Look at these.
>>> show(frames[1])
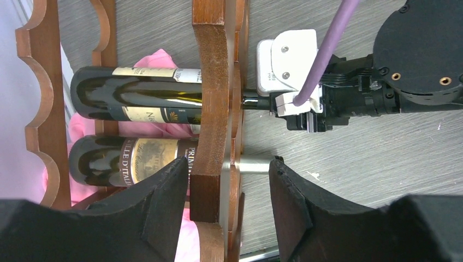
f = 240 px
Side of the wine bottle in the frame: left.
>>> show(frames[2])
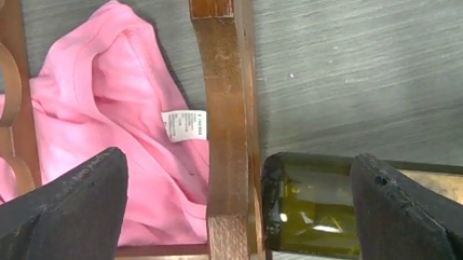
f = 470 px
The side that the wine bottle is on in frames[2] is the right.
